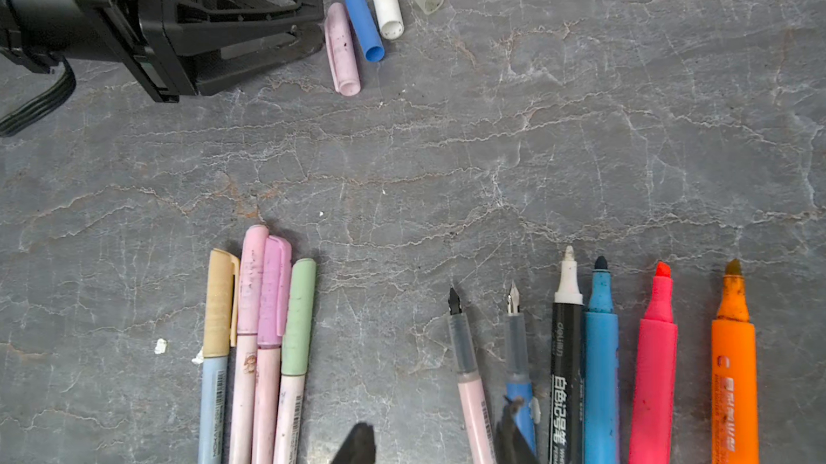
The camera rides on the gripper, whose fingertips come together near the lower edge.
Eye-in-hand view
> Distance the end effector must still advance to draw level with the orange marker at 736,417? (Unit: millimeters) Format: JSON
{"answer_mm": 42}
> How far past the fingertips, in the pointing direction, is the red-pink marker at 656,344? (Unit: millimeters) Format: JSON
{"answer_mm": 63}
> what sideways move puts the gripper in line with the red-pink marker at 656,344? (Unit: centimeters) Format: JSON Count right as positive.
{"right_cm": 10.1}
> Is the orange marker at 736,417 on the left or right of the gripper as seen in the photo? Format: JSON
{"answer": "right"}
